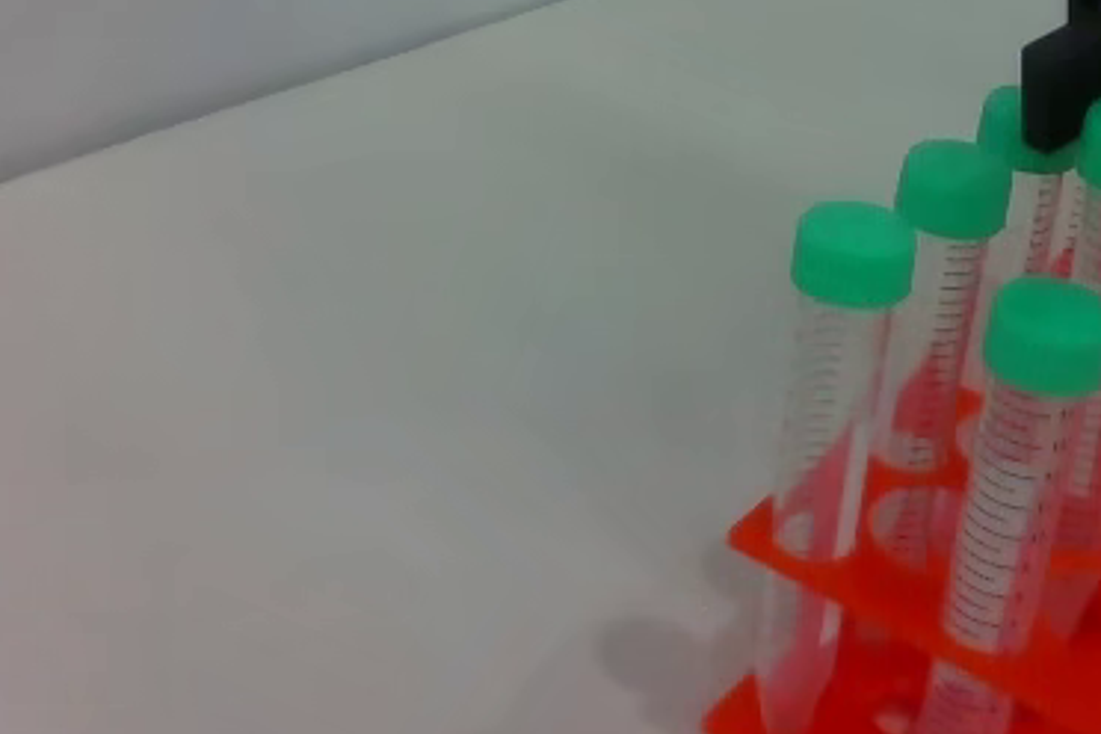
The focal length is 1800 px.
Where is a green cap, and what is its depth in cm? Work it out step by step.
Pixel: (1052, 330)
Opposite edges: (1039, 395), (1062, 281)
Size in the image = sqrt((1062 - 1039)**2 + (395 - 281)**2) = 116 px
Real size ~ 1.9 cm
Depth = focal length * real size / size in the image = 1800 * 1.9 / 116 = 29.5 cm
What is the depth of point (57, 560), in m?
0.382
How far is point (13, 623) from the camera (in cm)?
36.5
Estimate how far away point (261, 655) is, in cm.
36.6
